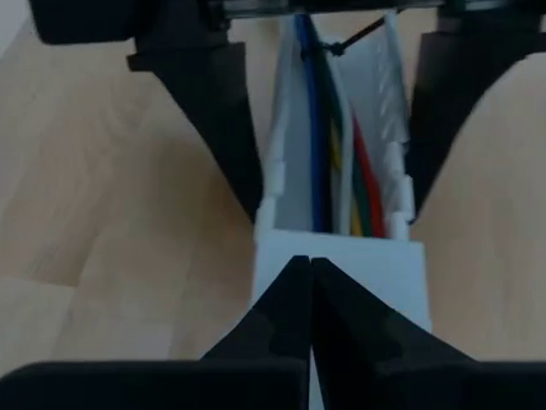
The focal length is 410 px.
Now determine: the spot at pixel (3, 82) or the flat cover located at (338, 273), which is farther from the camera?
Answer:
spot at pixel (3, 82)
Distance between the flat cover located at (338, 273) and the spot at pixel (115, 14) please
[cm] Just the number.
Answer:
10.6
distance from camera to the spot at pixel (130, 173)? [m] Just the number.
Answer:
0.197
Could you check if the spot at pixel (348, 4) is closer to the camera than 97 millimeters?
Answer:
No.
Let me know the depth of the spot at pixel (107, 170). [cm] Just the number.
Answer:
19.8
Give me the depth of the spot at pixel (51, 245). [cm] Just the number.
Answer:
17.9
